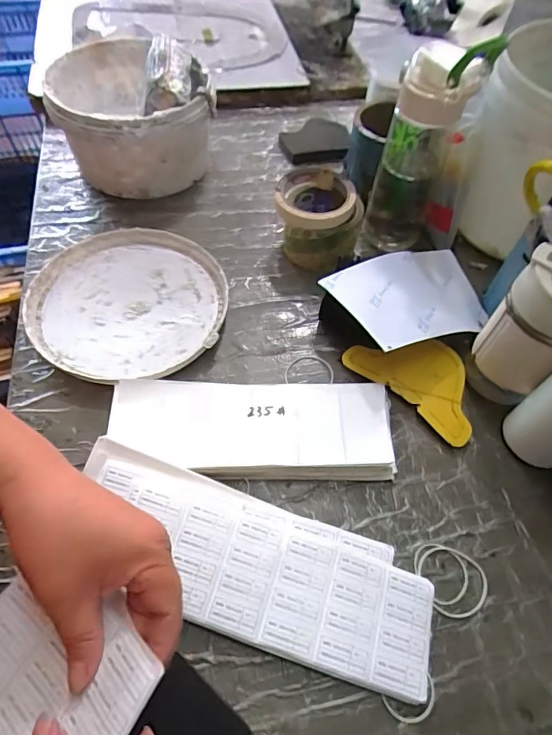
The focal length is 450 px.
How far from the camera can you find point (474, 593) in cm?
36.9

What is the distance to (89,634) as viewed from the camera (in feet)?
0.802

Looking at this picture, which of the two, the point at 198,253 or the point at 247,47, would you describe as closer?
the point at 198,253

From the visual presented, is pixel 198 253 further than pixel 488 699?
Yes

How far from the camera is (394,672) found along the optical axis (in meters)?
0.328

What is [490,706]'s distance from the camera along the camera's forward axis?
12.99 inches

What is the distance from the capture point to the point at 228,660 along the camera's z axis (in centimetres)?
33.9

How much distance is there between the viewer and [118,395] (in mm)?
437

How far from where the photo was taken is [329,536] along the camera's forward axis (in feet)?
1.222

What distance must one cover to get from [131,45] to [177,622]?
28.13 inches

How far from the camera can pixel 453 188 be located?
0.508 meters

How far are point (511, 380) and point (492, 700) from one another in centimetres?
26.3

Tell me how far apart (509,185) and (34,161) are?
136.1cm

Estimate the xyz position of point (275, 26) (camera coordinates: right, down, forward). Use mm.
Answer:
(-1, -630, 828)

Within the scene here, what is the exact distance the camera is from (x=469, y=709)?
32.8cm

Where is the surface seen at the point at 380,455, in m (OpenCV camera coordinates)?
(0.093, 0.079, 0.400)

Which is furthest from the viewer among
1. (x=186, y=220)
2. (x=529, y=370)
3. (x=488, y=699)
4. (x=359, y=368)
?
(x=186, y=220)

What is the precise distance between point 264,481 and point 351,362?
15.5 cm

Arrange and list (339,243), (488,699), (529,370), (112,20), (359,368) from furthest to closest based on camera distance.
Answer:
(112,20) → (339,243) → (359,368) → (529,370) → (488,699)

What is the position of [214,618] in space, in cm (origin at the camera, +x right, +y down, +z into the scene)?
(-4.7, 19.1, 34.1)

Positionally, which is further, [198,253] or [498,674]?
[198,253]

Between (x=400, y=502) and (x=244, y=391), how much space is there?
7.04 inches

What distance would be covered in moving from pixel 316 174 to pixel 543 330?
313 millimetres
